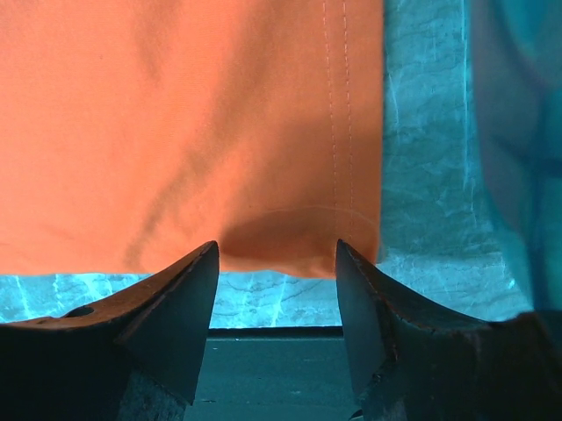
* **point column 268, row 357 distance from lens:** 20 cm
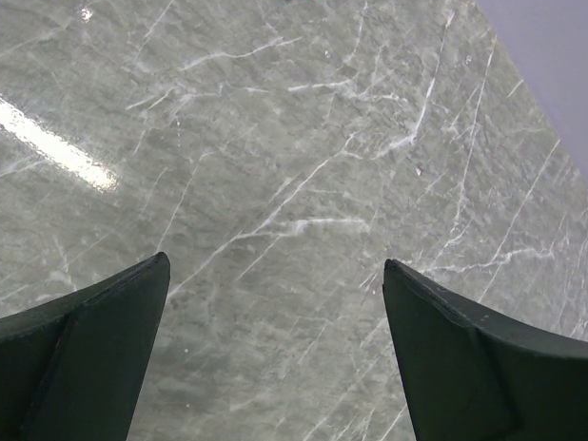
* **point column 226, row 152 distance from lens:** 32 cm
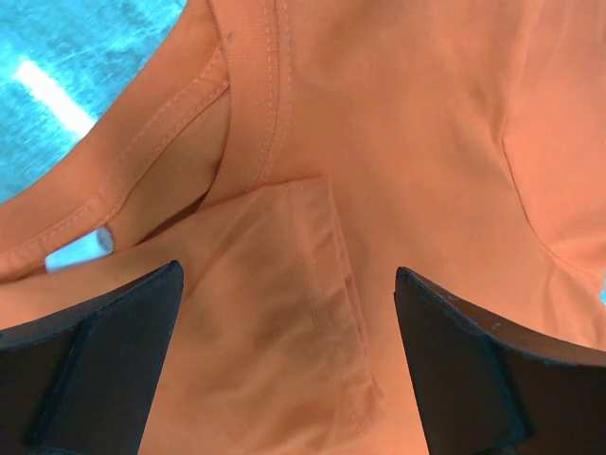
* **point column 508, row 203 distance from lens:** 20 cm
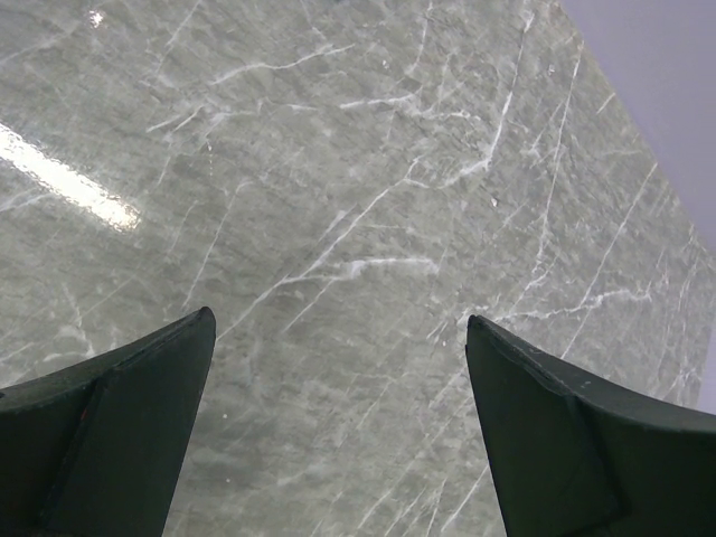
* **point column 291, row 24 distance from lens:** 33 cm
